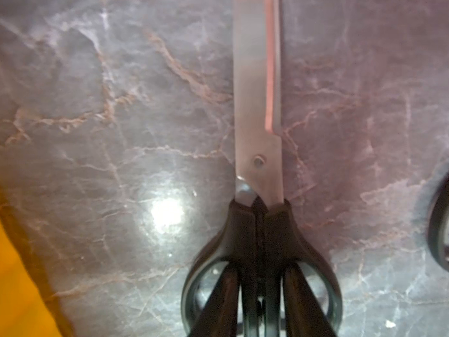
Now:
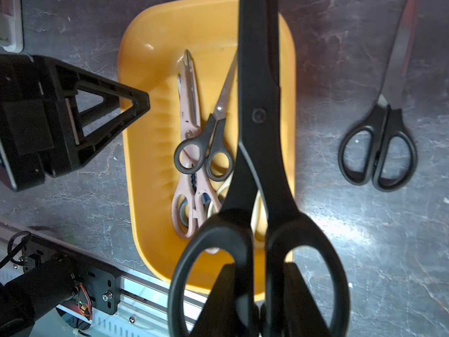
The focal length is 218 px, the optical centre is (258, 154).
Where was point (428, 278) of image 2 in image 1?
out of view
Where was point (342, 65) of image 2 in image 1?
[126, 112]
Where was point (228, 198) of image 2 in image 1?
moved
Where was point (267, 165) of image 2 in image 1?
moved
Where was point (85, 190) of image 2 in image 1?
out of view
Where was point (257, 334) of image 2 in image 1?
moved
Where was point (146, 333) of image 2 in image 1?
out of view
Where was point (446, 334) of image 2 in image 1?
out of view
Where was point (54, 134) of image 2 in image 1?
out of view
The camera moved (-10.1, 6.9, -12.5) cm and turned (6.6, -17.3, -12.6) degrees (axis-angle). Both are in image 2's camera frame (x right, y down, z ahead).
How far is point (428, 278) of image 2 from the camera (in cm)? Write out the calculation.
Match in image 1: out of view, so can't triangulate
Depth by eye ~ 21.8 cm
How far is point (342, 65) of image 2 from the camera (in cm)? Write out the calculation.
Match in image 1: (126, 112)
Lens distortion: small, but non-square pixels can throw off triangulation
Depth by eye ~ 21.2 cm
